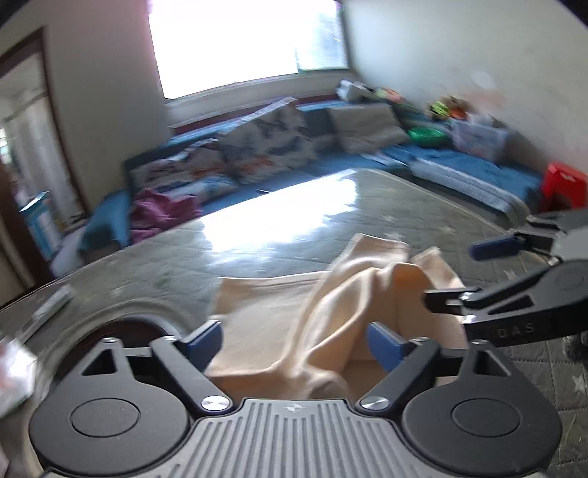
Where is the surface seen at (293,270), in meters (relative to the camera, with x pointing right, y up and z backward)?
(-0.002, -0.016, -0.349)

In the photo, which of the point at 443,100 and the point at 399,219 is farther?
the point at 443,100

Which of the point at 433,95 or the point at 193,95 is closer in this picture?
the point at 433,95

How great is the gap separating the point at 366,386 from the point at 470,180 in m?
1.443

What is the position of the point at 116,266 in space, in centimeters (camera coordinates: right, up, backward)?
(-33.7, -1.5, -43.4)

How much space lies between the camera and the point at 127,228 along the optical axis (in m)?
1.187

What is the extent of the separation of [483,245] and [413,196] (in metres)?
0.297

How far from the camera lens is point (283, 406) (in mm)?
62

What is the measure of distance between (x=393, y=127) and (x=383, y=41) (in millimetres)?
1034

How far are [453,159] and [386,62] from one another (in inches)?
54.31

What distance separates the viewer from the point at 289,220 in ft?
1.509

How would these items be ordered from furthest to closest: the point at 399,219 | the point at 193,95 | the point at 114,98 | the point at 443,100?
the point at 193,95, the point at 443,100, the point at 114,98, the point at 399,219

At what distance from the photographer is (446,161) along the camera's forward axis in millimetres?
1431

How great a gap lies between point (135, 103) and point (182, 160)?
0.581 metres

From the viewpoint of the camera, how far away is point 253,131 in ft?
5.336

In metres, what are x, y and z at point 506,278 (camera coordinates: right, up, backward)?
(0.265, -0.025, -0.264)

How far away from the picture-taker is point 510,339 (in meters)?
0.103

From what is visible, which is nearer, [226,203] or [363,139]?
[226,203]

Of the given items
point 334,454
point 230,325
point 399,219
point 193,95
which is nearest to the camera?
point 334,454

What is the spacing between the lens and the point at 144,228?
3.962 ft

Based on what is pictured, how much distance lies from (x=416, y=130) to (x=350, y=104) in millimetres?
558

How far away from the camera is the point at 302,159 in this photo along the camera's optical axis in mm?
1761

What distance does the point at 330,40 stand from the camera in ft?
7.372
